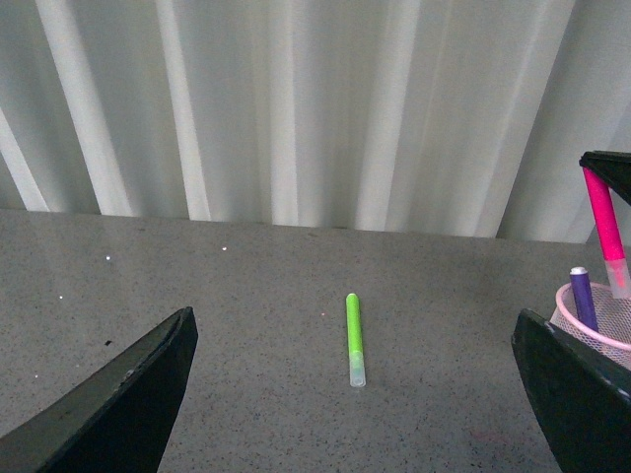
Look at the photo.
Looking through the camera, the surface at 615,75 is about 21 in away.
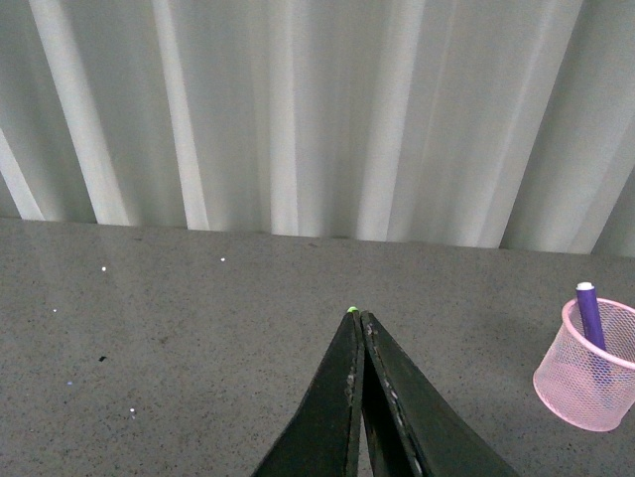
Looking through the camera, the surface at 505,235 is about 27 in away.
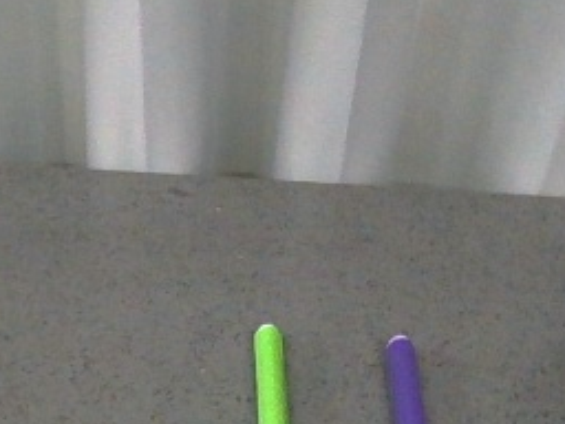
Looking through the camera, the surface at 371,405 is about 19 in away.
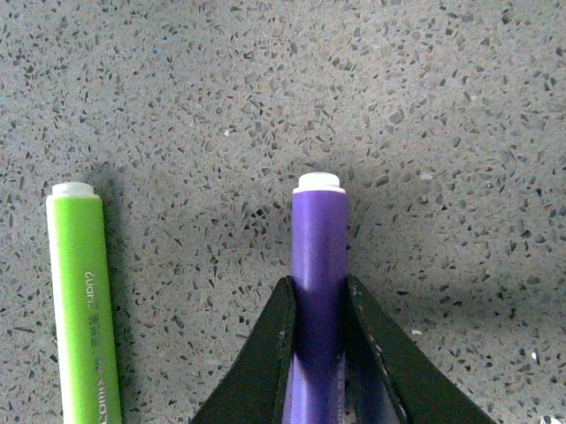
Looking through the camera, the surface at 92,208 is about 4 in away.
